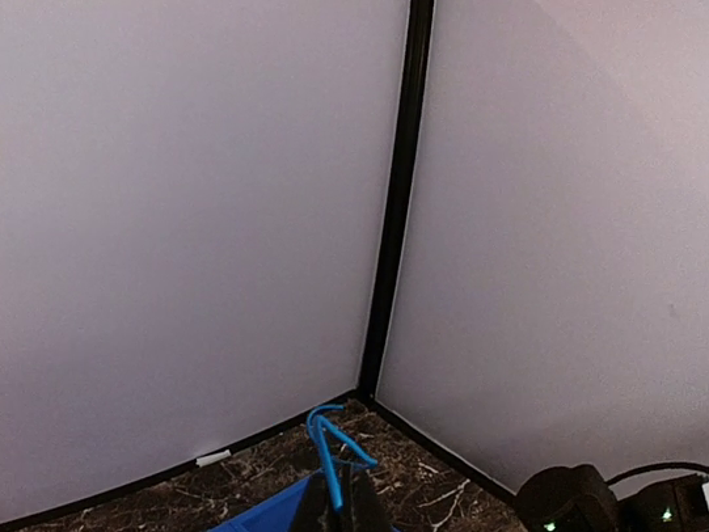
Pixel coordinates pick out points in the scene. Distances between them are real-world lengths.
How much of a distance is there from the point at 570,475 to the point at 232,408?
0.572 metres

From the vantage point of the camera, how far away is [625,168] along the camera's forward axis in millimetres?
521

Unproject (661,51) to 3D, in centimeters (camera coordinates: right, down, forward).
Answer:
(40.1, -27.0, 44.2)

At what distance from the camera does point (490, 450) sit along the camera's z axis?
2.539ft

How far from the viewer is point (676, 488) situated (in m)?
0.282

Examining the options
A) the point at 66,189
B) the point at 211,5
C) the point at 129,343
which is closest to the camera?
the point at 66,189

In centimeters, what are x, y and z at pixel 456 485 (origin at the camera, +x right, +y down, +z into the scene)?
(18.0, 37.8, 70.3)

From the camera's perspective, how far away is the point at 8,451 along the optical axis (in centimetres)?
45.1

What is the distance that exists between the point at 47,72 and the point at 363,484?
0.492 m

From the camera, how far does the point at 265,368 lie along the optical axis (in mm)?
750

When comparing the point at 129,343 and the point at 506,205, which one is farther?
the point at 506,205

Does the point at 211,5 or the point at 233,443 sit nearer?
the point at 211,5

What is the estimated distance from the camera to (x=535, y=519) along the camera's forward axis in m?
0.289

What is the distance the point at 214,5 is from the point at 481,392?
741mm

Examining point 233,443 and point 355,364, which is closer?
point 233,443

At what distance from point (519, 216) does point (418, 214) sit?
0.204 meters

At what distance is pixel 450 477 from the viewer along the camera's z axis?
2.362ft

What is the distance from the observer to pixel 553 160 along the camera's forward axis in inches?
23.63

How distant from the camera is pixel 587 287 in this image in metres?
0.596

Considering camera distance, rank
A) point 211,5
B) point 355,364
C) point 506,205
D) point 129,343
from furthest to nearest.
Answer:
point 355,364
point 506,205
point 129,343
point 211,5

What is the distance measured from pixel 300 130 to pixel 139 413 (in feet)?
1.592

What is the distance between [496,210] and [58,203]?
617mm

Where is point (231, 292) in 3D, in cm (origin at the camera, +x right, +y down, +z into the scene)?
(-18.1, 4.0, 64.5)
